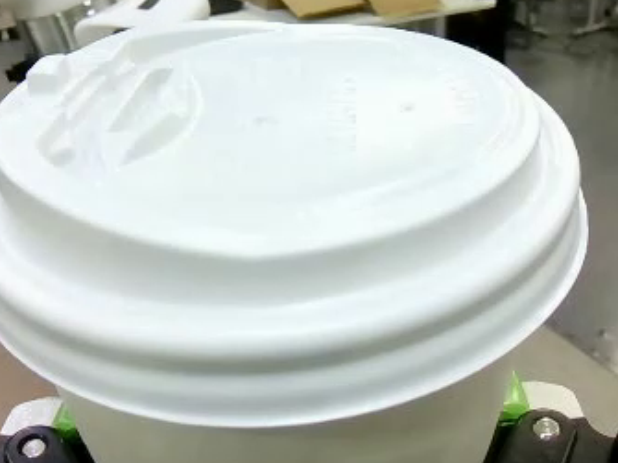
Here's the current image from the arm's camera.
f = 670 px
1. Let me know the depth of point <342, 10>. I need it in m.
1.739 meters
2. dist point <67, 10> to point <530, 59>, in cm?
416.9 centimeters
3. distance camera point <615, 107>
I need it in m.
3.509 meters
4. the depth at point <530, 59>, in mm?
4120 millimeters
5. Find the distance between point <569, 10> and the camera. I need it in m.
5.114 meters
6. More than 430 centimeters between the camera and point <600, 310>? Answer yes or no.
no
